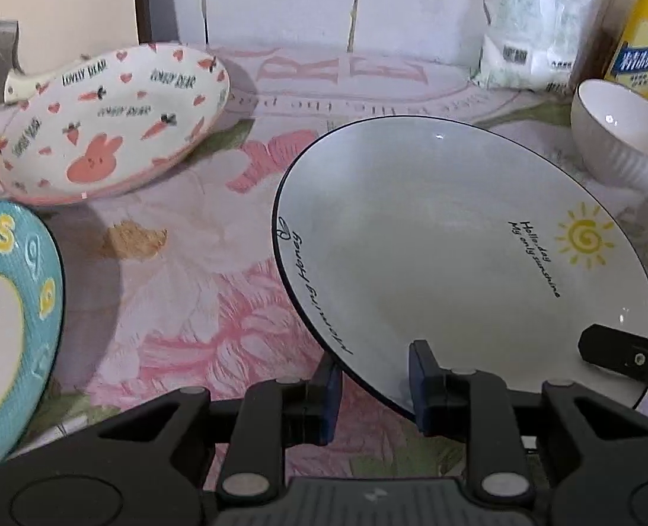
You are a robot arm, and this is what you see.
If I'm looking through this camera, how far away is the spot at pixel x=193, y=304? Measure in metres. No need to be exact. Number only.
0.25
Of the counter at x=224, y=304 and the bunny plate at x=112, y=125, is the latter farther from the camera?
yes
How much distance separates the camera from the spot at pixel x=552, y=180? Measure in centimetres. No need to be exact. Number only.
24
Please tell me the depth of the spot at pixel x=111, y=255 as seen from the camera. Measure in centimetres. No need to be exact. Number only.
26
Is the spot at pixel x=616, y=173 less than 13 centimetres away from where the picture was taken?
no
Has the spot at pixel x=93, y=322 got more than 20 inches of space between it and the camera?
no
